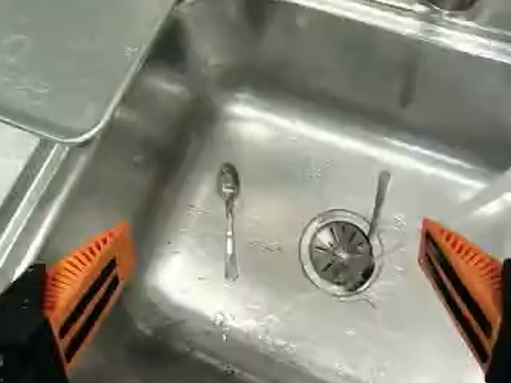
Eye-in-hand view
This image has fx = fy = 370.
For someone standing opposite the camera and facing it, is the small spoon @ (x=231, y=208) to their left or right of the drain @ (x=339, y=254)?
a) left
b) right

b

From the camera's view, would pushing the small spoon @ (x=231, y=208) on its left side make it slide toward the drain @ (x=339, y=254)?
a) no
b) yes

b

